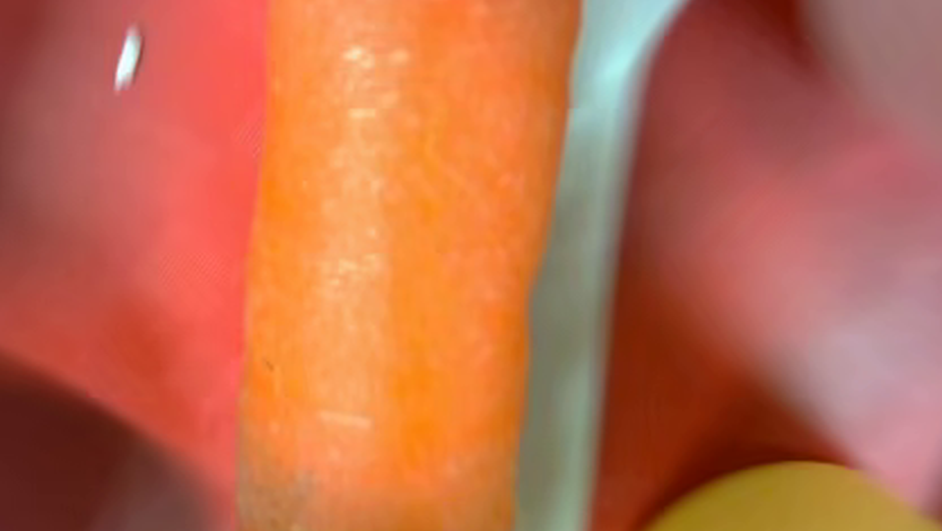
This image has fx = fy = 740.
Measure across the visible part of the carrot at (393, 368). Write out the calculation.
True size ≈ 3.0 cm
Opposite edges: (246, 357), (525, 379)
Size in the image = √((525 − 246)² + (379 − 357)²) = 280 px
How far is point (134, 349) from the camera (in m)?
0.109
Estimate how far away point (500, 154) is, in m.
0.068
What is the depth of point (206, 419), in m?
0.117
